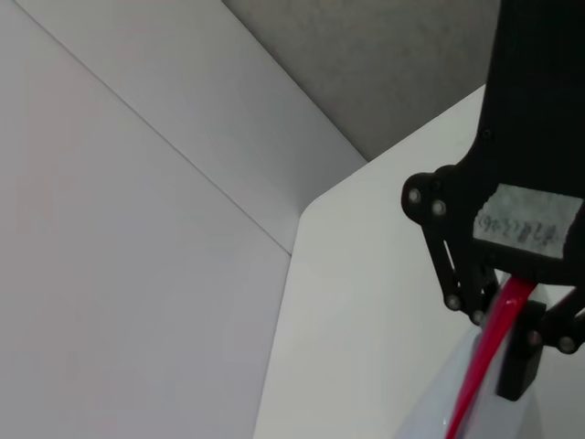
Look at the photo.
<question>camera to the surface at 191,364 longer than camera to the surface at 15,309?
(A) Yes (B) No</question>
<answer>A</answer>
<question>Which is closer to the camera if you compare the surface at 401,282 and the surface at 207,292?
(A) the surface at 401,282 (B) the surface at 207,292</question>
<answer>A</answer>
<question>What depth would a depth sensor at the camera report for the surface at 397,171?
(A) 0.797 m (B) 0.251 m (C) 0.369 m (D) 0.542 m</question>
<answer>D</answer>
